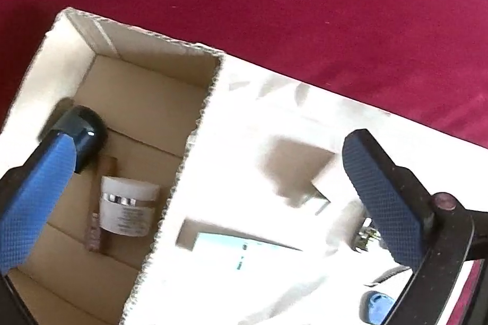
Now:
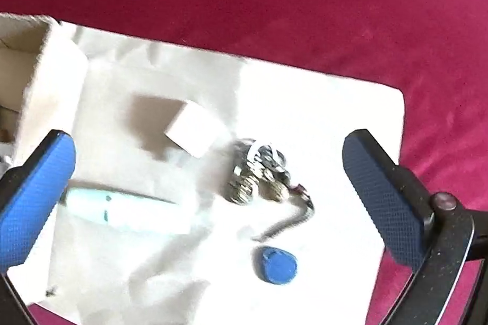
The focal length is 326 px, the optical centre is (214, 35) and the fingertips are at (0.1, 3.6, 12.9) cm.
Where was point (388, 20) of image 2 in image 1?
out of view
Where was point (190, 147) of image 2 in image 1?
[334, 199]
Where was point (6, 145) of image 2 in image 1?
[127, 183]
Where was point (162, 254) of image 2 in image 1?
[280, 299]
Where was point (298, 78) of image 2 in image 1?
[426, 136]
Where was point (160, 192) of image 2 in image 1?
[289, 239]
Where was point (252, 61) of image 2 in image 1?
[392, 115]
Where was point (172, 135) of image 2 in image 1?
[319, 186]
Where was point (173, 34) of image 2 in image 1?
[317, 76]
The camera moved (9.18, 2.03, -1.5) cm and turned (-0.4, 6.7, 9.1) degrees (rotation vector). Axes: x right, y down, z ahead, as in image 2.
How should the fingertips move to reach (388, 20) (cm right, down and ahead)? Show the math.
Match in image 1: out of view, so can't triangulate
Estimated depth ≈ 27.5 cm
Right of the camera ≈ 16.4 cm
Down from the camera ≈ -1.5 cm
Offset = (right, down, depth) − fingertips = (16.4, -1.5, 27.5) − (0.1, 3.6, 12.9) = (16.3, -5.1, 14.6) cm
Between the fingers? no
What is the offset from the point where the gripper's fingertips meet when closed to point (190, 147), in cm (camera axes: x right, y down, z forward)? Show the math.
Match in image 1: (334, 199)
Lens distortion: too large to triangulate
Estimated depth ≈ 21.1 cm
Right of the camera ≈ -1.7 cm
Down from the camera ≈ 7.5 cm
Offset = (right, down, depth) − fingertips = (-1.7, 7.5, 21.1) − (0.1, 3.6, 12.9) = (-1.8, 3.9, 8.2) cm
Between the fingers? no
